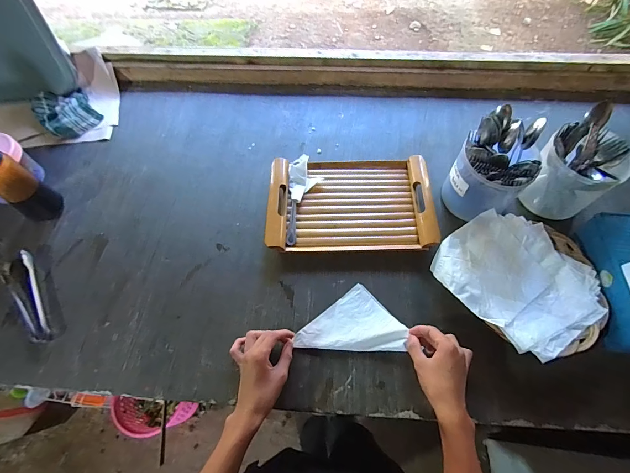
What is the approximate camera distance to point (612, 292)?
55.4 cm

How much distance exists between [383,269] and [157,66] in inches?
32.23

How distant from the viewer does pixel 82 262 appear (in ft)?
2.19

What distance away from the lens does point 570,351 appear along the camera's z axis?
0.52m

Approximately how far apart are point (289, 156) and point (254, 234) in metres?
0.23

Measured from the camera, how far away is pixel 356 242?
2.168 ft

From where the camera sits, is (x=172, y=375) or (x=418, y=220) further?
(x=418, y=220)

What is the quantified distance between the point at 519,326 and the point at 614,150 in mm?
390

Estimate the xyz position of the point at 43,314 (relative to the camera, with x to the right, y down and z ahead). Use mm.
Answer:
(-513, 148, 608)

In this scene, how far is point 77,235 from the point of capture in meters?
0.69

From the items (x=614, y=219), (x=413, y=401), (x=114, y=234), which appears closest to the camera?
(x=413, y=401)

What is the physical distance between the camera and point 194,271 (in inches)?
25.68

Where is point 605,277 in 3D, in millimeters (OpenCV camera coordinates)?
(517, 72, 573)

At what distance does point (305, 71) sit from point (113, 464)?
1.64 meters

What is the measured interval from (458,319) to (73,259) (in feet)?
2.54

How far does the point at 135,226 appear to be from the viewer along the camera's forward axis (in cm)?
70.1

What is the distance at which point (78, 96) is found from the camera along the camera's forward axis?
88.0 centimetres

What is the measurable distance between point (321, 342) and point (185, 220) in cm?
39.5

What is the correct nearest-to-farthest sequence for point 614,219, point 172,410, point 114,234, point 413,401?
point 413,401
point 614,219
point 114,234
point 172,410

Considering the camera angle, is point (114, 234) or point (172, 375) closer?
point (172, 375)

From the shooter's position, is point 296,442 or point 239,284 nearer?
point 239,284

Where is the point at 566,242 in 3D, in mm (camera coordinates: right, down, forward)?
(482, 12, 616)

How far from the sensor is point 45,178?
761 mm
